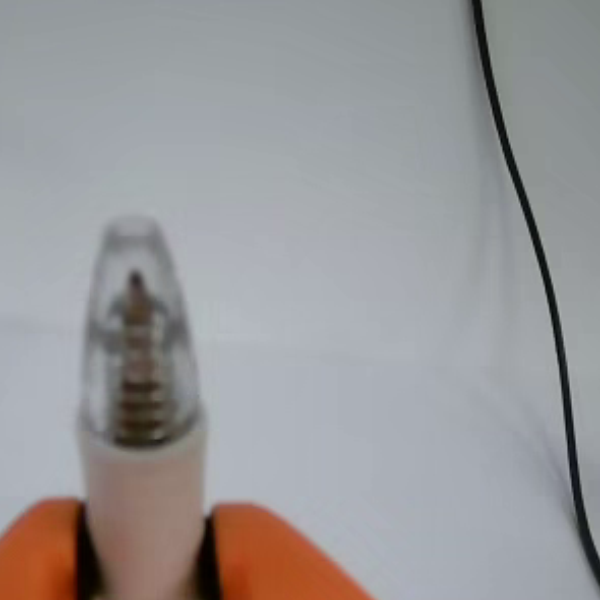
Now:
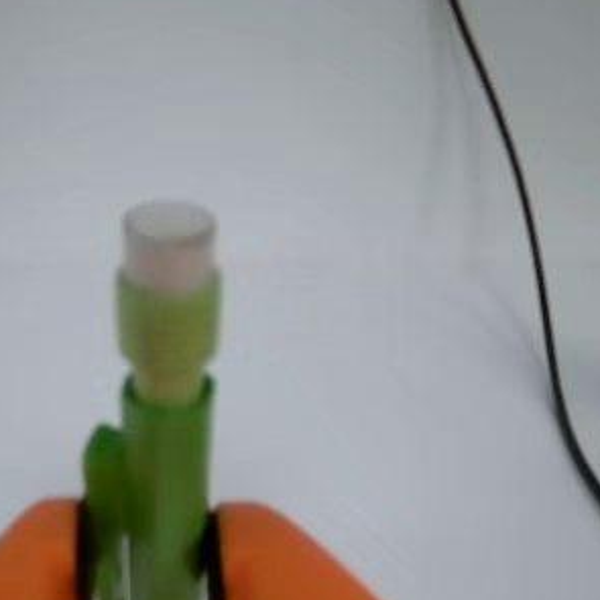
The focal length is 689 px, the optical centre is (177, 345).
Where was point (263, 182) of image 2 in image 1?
[305, 277]
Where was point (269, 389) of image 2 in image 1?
[301, 472]
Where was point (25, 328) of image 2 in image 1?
[74, 391]
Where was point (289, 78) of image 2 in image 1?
[338, 187]
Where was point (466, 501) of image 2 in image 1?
out of view
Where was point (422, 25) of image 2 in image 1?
[462, 151]
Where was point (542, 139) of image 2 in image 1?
[568, 262]
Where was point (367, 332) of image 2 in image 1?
[394, 427]
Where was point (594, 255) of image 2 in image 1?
out of view
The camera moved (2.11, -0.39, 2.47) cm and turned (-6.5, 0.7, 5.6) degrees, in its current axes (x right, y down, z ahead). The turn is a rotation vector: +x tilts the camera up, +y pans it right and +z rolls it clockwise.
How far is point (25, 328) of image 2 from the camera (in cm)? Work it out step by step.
Same point in image 1: (74, 391)
Lens distortion: small
Without the rotation = (74, 391) rotated by (6.5, -0.7, -5.6) degrees = (67, 323)
Shift in x = 67 - 25 = 42 px
Pixels from centre = 67 - 177 = -110 px
Depth = (focal length × move right - pixels from centre × move ahead) / shift = (689 × 2.11 - (-110) × 2.47) / 42 = (1453.79 - (-271.7)) / 42 = 1725.49 / 42 = 41.1 cm
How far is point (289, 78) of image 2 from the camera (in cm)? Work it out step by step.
Same point in image 1: (338, 187)
Lens distortion: small
Without the rotation = (338, 187) rotated by (6.5, -0.7, -5.6) degrees = (314, 88)
Shift in x = 314 - 289 = 25 px
Pixels from centre = 314 - 177 = 137 px
Depth = (focal length × move right - pixels from centre × move ahead) / shift = (689 × 2.11 - 137 × 2.47) / 25 = (1453.79 - 338.39) / 25 = 1115.4 / 25 = 44.6 cm
